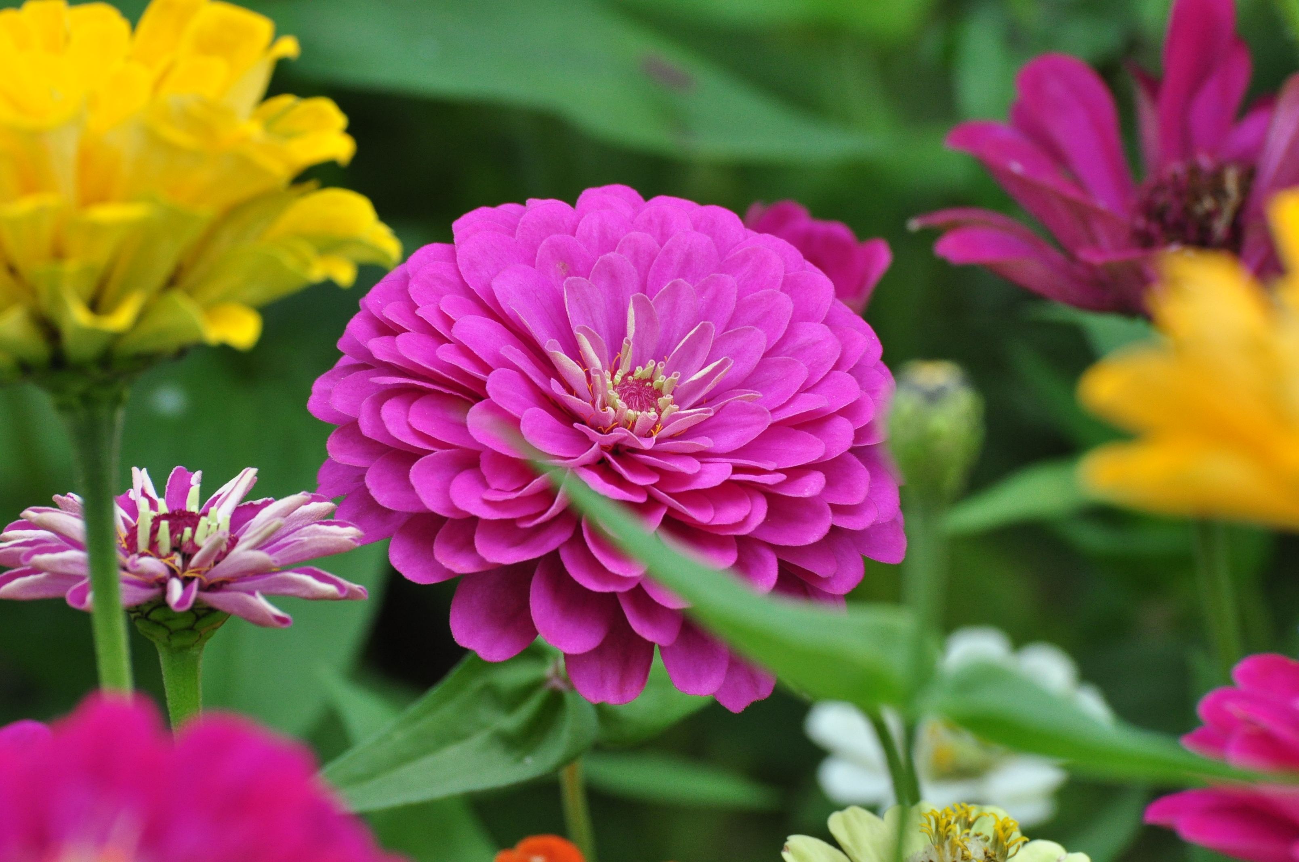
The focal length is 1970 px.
The bright pink bloom at pixel (617, 409) is how far from the camera in cm? No need to be exact. Tell me briefly.
=> Around 31 centimetres.
From the camera, how far is the flower center disc at pixel (1194, 207) in cm? No need to be exact. Tell me briefly.
=> About 37 centimetres.
depth from camera for the spot at (254, 229)
(in cm) No need to be exact. Tell me briefly.
=> Close to 24 centimetres.
How far away from the viewer does the spot at (357, 371) sit in cm? No need to be exact. Tell me briefly.
=> Roughly 30 centimetres from the viewpoint.
From the camera, how far is the spot at (834, 346) in cm? No need to be exact. Tell me briefly.
=> 31 centimetres or so.
What depth does the camera see the spot at (789, 364) at in cm? No need to be exact. Answer in a sentence.
=> The spot at (789, 364) sits about 30 centimetres away.
